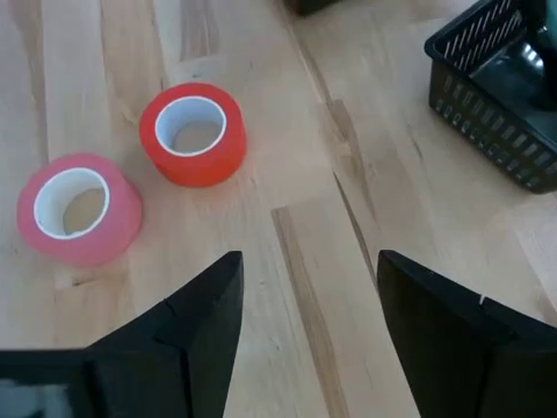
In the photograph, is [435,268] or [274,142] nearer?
[435,268]

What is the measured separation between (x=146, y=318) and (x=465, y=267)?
19.1 cm

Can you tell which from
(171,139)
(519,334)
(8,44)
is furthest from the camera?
(8,44)

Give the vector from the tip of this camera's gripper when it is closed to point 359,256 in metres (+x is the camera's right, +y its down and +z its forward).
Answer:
(0.034, 0.008, 0.105)

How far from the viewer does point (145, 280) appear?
21.6 centimetres

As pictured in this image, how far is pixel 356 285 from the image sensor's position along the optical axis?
0.684 feet

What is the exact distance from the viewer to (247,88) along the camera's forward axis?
26.0 centimetres

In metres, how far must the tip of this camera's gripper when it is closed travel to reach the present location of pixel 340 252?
0.11

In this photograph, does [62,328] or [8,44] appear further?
[8,44]

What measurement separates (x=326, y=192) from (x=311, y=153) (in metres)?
0.03

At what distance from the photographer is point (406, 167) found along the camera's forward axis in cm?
23.2

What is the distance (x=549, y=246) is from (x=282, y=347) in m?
0.16

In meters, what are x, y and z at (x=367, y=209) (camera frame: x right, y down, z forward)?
(0.053, 0.000, 0.224)

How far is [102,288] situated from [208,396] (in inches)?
6.55

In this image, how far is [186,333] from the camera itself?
6.3 cm

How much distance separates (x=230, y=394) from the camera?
19.2cm

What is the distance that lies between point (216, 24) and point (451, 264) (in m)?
0.23

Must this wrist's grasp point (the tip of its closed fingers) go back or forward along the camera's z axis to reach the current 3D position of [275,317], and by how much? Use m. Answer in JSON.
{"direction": "forward", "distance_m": 0.096}

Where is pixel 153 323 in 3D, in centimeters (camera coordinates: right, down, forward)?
(-2.2, 2.0, 6.6)

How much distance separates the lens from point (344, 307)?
20.5cm

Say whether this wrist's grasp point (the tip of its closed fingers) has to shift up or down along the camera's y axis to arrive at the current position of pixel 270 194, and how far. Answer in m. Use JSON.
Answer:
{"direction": "up", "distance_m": 0.027}

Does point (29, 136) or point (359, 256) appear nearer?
point (359, 256)

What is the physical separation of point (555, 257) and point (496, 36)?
0.14m

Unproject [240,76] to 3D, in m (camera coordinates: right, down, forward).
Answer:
(-0.026, -0.093, 0.265)

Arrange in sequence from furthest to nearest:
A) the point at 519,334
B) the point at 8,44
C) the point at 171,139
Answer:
the point at 8,44, the point at 171,139, the point at 519,334

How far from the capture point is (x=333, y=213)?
0.22 metres

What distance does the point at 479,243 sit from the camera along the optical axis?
21.3 cm
